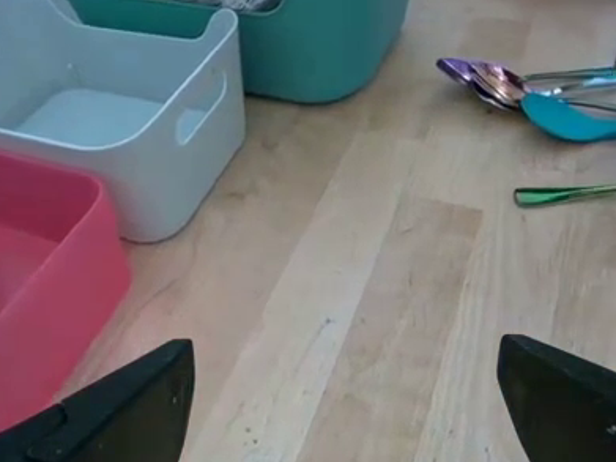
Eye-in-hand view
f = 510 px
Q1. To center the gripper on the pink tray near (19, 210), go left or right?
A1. Left

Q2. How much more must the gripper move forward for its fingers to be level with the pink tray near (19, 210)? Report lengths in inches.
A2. About 7.7in

